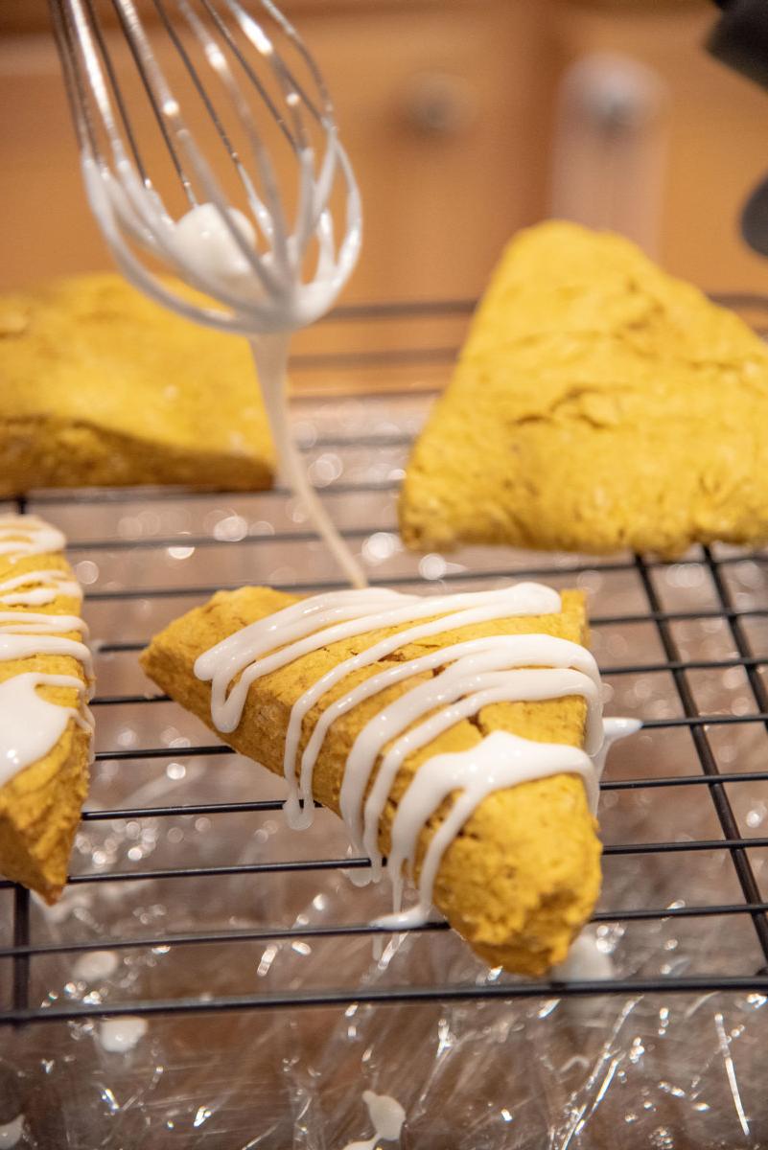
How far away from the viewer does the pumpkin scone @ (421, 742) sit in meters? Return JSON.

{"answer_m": 0.319}

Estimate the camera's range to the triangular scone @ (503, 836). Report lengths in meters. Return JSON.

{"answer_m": 0.306}

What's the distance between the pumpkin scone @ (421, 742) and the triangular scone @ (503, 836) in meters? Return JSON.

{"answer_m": 0.024}

